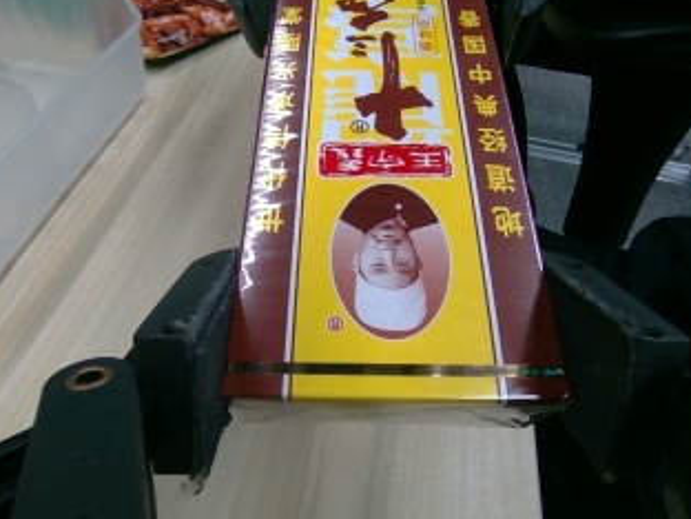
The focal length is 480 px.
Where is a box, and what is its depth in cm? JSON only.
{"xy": [393, 311], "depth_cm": 8.6}
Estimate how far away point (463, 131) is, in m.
0.107
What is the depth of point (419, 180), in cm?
9.9
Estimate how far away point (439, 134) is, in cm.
10.7
